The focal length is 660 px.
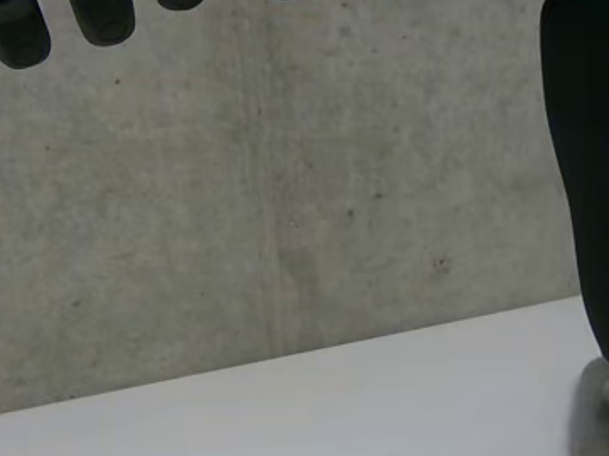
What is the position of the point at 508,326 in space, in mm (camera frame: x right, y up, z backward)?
(246, -119, -789)

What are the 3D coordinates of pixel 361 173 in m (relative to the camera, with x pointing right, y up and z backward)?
(0.066, 0.062, -0.761)

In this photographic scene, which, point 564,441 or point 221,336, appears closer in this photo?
point 564,441

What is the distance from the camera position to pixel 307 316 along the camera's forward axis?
2.507ft

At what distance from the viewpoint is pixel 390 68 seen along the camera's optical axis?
75.5 centimetres

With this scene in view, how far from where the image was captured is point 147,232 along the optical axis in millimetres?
696

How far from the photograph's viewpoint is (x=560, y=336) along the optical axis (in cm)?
74.3

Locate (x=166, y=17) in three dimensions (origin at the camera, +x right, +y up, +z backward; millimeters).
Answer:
(-139, 211, -675)

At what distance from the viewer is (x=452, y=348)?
2.427 ft

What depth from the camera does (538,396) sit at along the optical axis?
608mm

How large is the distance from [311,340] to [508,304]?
26.9cm

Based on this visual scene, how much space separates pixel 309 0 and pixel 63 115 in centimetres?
28.3

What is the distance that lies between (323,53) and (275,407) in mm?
379

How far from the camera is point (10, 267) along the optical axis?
25.98 inches

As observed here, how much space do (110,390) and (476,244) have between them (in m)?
0.46

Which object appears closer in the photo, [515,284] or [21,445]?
[21,445]

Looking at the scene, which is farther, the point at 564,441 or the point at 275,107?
the point at 275,107

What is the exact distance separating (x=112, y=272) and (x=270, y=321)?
0.18m

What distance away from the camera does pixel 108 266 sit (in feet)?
2.26

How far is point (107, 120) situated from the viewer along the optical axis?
0.67 meters

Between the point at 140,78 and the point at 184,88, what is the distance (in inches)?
1.76
